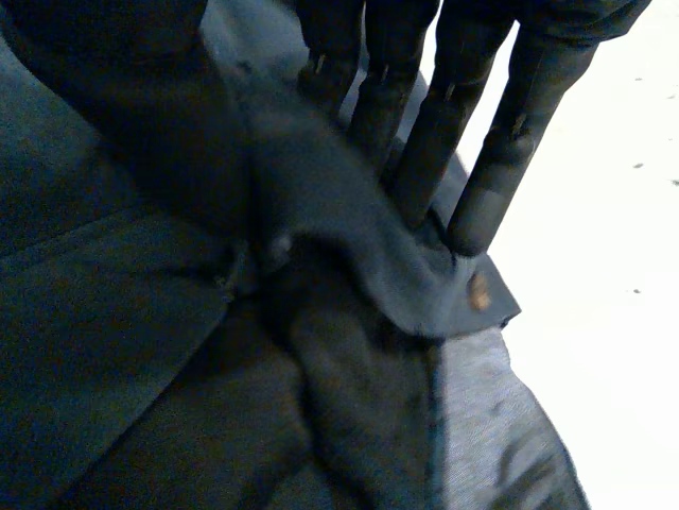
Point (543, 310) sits 44 cm from the camera.
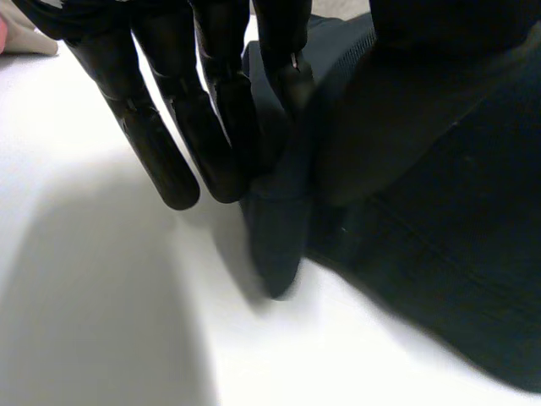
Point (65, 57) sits 28 cm from the camera.
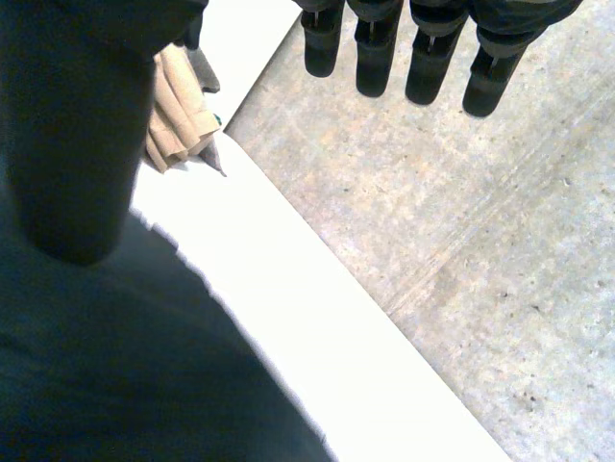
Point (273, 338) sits 38 cm from the camera.
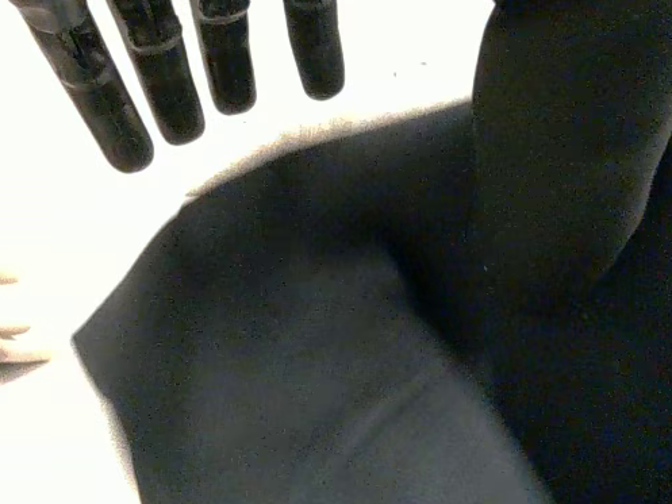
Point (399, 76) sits 63 cm from the camera.
